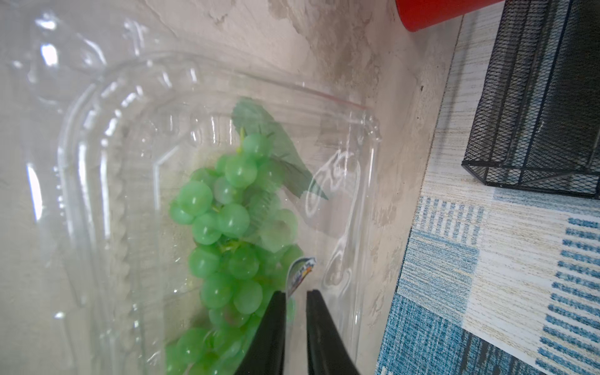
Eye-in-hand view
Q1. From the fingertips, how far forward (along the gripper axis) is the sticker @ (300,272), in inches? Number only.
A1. 0.7

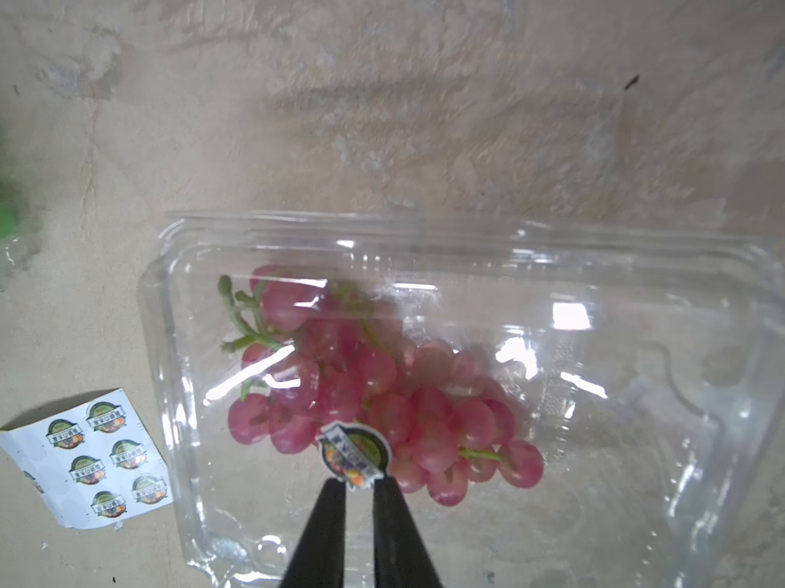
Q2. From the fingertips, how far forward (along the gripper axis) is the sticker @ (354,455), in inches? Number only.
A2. 0.4

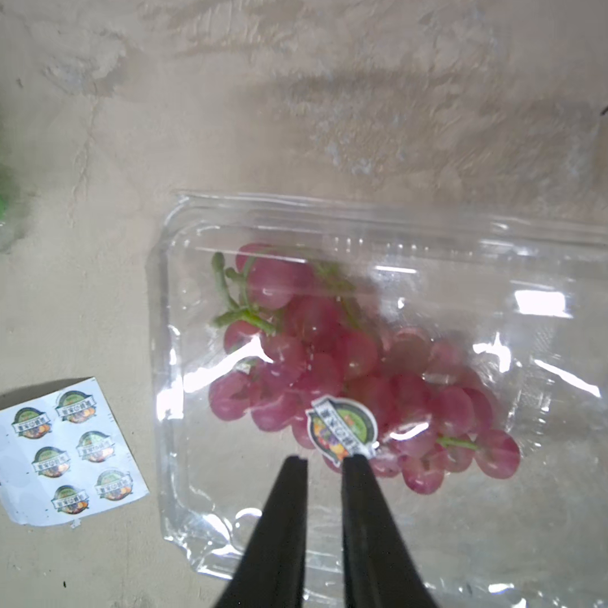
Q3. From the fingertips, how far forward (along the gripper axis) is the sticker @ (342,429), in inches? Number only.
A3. 1.9

